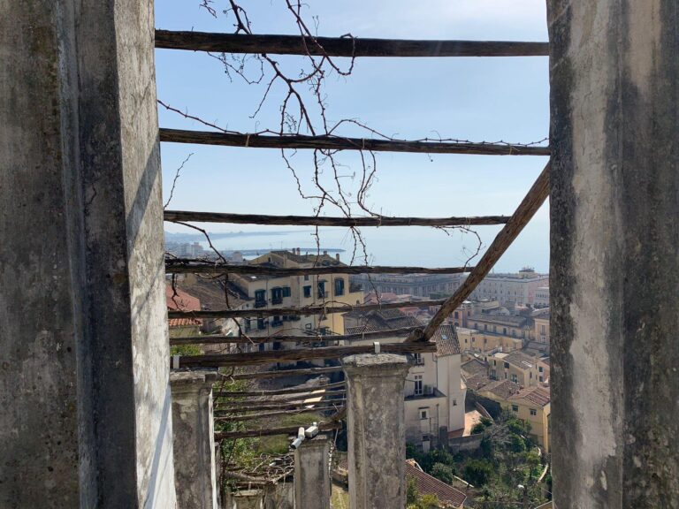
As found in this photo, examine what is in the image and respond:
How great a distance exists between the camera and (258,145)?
87.8 inches

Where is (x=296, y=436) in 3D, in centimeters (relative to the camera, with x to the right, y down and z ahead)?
(-69, 292, 723)

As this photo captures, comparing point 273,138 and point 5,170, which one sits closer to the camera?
point 5,170

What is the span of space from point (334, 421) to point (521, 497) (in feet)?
69.8

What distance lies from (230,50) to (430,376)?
32.4 meters

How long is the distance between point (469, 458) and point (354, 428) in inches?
1110

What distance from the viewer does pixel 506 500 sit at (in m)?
21.6

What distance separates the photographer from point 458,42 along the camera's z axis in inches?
84.3

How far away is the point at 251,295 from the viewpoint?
96.7 ft

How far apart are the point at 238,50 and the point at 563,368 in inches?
73.5

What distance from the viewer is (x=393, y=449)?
352cm

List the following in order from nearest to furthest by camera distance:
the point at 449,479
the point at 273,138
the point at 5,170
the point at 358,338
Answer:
1. the point at 5,170
2. the point at 273,138
3. the point at 358,338
4. the point at 449,479

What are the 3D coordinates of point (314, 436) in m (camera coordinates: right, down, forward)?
(-0.39, 2.85, 7.04)

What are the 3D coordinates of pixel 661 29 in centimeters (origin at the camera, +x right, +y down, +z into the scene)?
(96, -67, 134)

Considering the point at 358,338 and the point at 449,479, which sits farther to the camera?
the point at 449,479

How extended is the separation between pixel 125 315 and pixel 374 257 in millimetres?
1764

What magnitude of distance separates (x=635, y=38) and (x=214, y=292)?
19.2 meters

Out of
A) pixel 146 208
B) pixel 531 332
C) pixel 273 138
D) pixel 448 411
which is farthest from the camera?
pixel 531 332

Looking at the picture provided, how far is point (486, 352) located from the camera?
49.5m

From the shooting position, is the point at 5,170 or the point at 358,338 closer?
the point at 5,170

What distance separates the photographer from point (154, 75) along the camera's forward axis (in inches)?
66.6

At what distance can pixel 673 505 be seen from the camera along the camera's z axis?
1.37 m

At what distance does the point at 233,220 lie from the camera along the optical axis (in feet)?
8.42
